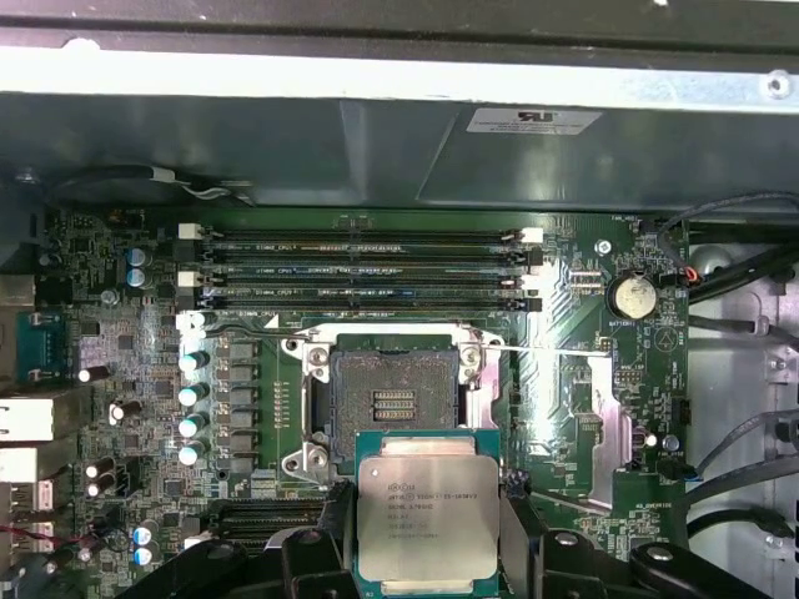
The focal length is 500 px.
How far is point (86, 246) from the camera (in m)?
0.222
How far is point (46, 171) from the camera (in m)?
0.162
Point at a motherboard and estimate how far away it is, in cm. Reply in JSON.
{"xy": [234, 342], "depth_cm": 22.3}
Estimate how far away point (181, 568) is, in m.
0.097
